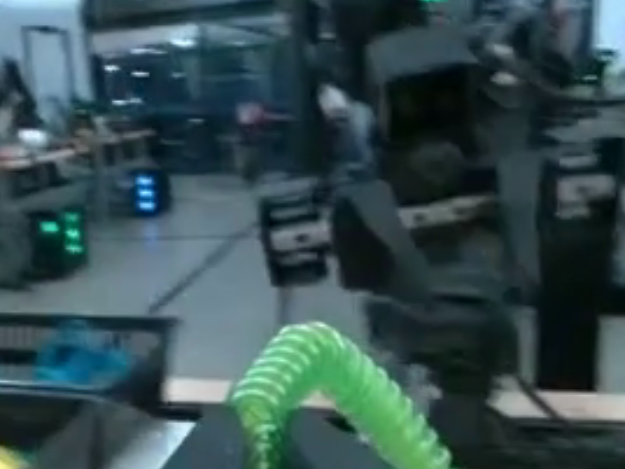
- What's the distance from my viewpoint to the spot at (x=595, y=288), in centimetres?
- 97.2 cm
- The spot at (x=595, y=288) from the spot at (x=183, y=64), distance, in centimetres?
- 486.8 cm
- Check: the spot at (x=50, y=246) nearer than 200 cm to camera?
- No
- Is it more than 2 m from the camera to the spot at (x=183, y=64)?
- Yes
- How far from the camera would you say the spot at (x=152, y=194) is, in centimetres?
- 559.9 cm
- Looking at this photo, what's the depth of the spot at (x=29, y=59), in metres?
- 5.196 m
